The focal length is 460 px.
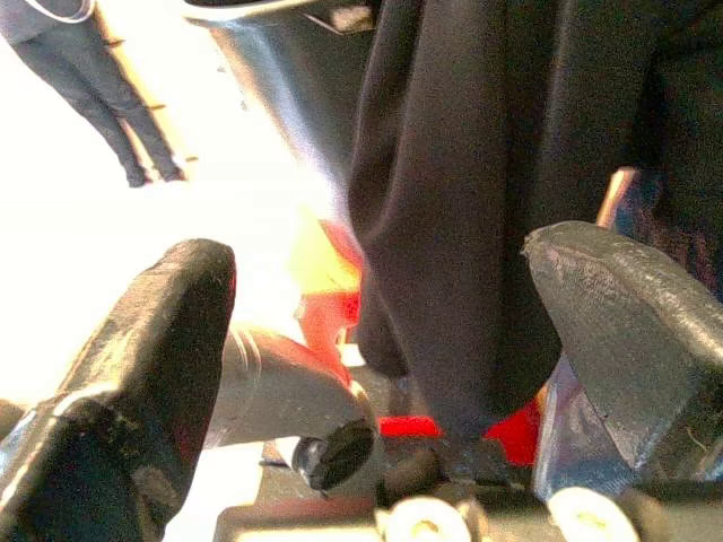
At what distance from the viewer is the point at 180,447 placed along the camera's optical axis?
6.7 centimetres

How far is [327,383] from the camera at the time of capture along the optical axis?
407 mm

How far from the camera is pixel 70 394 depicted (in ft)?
0.180

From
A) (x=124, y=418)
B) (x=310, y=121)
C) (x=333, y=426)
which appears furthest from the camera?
(x=333, y=426)

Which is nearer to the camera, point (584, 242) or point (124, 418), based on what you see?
point (124, 418)

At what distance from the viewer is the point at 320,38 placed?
0.261 metres

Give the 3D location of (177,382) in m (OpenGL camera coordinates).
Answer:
(-0.027, -0.017, -0.066)

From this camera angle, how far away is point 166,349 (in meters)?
0.063

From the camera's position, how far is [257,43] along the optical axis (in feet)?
0.932

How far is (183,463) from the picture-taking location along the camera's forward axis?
68 mm

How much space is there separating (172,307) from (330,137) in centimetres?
27.6

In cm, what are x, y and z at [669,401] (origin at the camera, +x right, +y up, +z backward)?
(4.3, -1.9, -6.4)

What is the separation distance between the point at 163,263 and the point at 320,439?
389 mm

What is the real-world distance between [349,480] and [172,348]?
460 mm

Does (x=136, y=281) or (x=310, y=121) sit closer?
(x=136, y=281)

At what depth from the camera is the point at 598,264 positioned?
0.076m

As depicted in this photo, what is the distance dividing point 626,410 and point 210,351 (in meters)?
0.069

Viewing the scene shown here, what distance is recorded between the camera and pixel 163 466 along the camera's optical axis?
6.4cm

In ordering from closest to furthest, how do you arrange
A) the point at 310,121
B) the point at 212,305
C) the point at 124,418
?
the point at 124,418, the point at 212,305, the point at 310,121

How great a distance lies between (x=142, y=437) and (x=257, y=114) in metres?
0.333

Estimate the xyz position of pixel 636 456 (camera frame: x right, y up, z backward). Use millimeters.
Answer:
(43, -31, -72)
